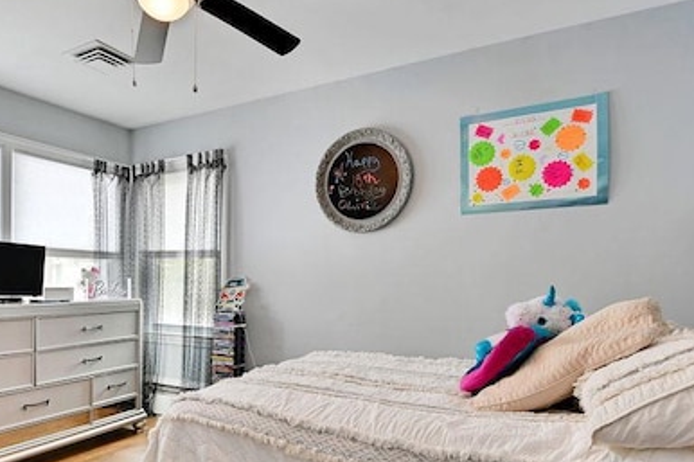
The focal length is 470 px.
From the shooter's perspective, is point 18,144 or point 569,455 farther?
point 18,144

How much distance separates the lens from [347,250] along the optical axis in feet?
10.9

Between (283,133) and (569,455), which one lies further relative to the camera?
(283,133)

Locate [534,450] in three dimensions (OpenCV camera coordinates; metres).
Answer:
(0.48, 0.58, 1.23)

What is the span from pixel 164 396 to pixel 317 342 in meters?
1.62

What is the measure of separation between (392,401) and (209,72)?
8.44 ft

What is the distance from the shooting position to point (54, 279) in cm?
366

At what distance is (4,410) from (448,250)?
291 cm

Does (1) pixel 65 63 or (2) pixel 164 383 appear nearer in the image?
(1) pixel 65 63

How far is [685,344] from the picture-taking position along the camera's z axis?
4.20ft

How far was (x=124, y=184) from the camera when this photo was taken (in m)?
4.19

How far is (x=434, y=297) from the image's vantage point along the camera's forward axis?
3024 mm

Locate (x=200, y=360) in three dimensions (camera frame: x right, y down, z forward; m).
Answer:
(-1.24, 1.09, 3.72)

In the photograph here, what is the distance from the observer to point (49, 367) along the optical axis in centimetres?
285

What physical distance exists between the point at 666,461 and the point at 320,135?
2859mm

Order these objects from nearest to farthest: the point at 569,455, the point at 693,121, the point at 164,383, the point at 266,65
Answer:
the point at 569,455, the point at 693,121, the point at 266,65, the point at 164,383

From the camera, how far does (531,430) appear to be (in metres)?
1.31

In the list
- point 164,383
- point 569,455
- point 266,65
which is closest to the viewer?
point 569,455

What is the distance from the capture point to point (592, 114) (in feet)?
9.03

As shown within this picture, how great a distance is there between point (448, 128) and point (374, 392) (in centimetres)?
190

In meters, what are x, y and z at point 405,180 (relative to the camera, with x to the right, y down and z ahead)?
(0.36, -0.31, 3.15)

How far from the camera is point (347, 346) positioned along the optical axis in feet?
10.7

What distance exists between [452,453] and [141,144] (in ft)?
13.3
